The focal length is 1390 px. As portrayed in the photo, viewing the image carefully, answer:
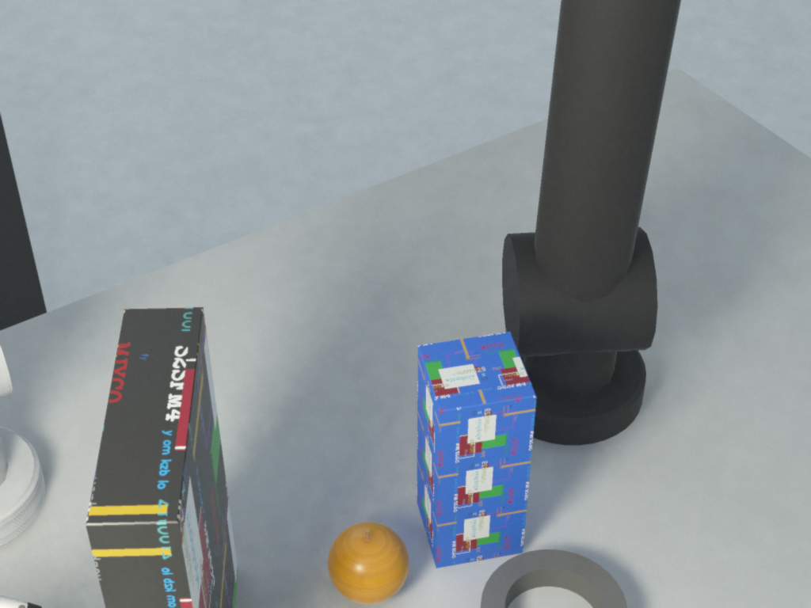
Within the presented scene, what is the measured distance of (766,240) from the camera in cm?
144.3

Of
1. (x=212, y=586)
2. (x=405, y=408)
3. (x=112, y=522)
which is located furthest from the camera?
(x=405, y=408)

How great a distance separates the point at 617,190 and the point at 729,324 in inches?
13.66

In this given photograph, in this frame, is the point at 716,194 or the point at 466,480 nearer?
the point at 466,480

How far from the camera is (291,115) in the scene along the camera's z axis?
321.2 centimetres

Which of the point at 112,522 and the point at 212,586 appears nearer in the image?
the point at 112,522

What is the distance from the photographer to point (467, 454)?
41.11 inches

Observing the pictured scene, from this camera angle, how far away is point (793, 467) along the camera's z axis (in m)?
1.21

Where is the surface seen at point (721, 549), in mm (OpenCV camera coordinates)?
(259, 202, 1144)

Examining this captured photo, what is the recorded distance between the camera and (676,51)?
341.7 cm

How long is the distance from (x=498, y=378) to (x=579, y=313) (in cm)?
14.6

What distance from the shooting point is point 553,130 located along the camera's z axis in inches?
41.02

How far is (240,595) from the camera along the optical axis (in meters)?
1.11

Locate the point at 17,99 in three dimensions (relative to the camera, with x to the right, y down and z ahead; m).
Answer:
(-0.911, -0.480, 3.265)

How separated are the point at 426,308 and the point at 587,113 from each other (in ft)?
1.33

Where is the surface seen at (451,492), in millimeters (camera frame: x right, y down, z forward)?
(36, 144, 1069)

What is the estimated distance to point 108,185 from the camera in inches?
118.68

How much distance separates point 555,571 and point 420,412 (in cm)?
16.7

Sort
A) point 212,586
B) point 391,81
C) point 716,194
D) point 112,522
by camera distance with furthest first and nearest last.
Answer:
point 391,81
point 716,194
point 212,586
point 112,522

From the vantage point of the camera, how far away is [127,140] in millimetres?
3140

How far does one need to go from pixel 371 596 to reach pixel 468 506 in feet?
0.33

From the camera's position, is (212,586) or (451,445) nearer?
(212,586)

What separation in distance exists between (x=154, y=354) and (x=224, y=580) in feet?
0.71
